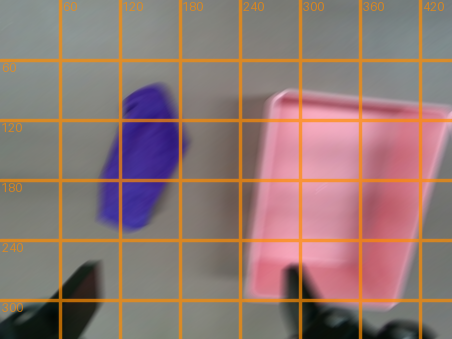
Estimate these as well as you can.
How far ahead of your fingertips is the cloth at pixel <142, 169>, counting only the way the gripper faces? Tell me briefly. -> 35.3cm forward.
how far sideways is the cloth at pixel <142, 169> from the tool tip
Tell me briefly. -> 10.6cm left, approximately.
